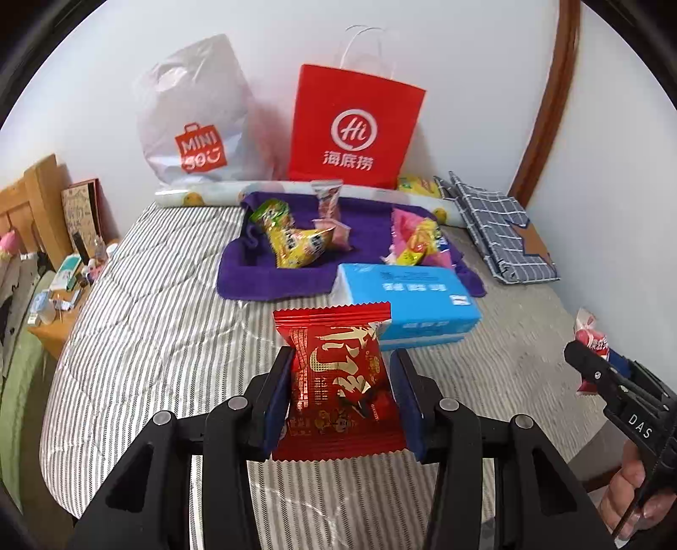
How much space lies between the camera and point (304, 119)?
1.307ft

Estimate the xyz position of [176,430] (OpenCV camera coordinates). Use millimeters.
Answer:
(-53, 46, 61)

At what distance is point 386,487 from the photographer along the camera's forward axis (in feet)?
0.576

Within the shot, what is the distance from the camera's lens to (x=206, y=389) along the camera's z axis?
0.683 feet

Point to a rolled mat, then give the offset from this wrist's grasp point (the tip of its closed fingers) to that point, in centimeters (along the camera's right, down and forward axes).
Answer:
(199, 197), offset (-26.0, -19.8, 26.7)

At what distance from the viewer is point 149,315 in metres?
0.246

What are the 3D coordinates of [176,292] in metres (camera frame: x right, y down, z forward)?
(-0.211, 0.006, 0.279)

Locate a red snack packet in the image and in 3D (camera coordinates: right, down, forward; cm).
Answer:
(339, 381), at (-0.2, 3.7, 9.9)

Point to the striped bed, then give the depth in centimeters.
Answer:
[148, 317], 24.3 centimeters

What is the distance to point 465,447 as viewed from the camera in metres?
0.056

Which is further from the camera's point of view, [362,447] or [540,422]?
[540,422]

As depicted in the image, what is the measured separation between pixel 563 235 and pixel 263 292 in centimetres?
77.1

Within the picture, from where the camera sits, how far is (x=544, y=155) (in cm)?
54.2

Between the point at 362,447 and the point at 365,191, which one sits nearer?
the point at 362,447

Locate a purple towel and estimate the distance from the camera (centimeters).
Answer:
(271, 275), 28.4 centimeters

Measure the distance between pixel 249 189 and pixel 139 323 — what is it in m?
0.290

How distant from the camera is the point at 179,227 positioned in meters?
0.371

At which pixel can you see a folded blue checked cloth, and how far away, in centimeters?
[499,229], 52.1 centimeters

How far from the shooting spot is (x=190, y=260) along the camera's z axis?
32.5 cm

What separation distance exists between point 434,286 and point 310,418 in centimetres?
23.1

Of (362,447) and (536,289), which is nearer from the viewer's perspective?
(362,447)

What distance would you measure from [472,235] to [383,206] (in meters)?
0.208

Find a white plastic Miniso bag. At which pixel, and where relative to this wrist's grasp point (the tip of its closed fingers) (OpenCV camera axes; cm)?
[195,119], offset (-24.8, -31.7, 18.3)
